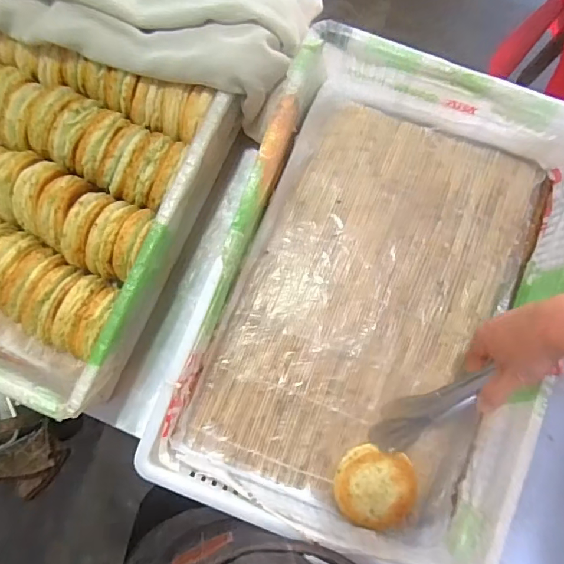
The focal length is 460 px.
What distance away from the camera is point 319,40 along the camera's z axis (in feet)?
1.929

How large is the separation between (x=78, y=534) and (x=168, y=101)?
1368 millimetres

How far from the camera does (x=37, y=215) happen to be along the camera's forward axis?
1.884ft

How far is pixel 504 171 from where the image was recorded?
0.680 m

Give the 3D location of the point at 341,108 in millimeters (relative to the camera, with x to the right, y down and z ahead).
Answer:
(87, -255, 685)

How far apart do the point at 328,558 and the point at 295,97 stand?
520 mm

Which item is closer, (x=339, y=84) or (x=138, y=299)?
(x=138, y=299)

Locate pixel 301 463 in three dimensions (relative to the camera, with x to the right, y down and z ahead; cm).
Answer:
(2.6, 24.1, 61.9)

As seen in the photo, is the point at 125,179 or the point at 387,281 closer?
the point at 125,179

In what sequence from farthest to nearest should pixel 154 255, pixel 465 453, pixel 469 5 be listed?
pixel 469 5
pixel 465 453
pixel 154 255

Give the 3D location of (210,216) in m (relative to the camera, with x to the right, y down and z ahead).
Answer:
(-0.107, -0.098, 0.685)

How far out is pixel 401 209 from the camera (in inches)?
26.49

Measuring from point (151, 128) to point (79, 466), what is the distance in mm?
1169

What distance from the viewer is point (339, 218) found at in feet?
2.198

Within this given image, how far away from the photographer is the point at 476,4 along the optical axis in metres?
1.683

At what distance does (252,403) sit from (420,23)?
5.308 feet

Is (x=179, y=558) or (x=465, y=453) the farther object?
(x=465, y=453)

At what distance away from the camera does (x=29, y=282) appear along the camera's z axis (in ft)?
1.816

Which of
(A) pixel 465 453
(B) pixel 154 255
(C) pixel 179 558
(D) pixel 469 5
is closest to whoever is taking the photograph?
(C) pixel 179 558

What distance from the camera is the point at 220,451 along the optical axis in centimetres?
61.9

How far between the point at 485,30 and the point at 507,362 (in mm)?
1651

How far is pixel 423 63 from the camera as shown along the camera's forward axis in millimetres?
587

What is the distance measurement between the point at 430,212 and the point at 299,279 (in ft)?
0.698
